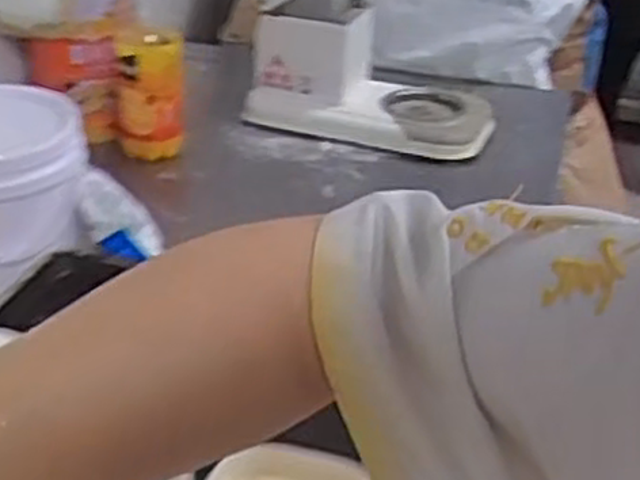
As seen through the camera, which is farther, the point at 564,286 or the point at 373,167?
the point at 373,167

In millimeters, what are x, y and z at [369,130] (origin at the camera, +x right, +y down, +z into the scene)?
(77, -171, 1513)

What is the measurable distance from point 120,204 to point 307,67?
515mm

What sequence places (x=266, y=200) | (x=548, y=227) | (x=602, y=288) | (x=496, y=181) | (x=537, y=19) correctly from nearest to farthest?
(x=602, y=288) → (x=548, y=227) → (x=266, y=200) → (x=496, y=181) → (x=537, y=19)

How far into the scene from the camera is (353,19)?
152.6 centimetres

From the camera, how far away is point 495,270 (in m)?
0.33

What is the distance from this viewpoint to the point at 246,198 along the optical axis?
4.521 ft

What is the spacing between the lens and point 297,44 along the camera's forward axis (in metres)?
1.53

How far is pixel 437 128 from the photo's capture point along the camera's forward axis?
1.51 m

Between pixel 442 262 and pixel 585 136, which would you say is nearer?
pixel 442 262

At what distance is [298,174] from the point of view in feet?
4.74

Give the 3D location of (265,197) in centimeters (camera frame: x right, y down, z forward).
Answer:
(-7.9, -6.2, 138.7)

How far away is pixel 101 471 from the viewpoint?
320 millimetres

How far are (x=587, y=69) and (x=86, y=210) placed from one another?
4.785 ft

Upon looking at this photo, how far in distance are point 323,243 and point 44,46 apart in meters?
1.19

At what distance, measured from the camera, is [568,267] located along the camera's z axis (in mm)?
305

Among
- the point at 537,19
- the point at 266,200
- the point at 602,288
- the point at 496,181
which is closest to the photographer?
the point at 602,288

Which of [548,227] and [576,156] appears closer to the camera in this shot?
[548,227]

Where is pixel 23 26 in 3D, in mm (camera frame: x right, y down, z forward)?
(-436, -314, 1411)

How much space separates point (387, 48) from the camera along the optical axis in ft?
5.64

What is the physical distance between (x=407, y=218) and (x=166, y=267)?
9.1cm

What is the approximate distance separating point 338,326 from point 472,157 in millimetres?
1181

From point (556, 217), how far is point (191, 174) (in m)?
1.13
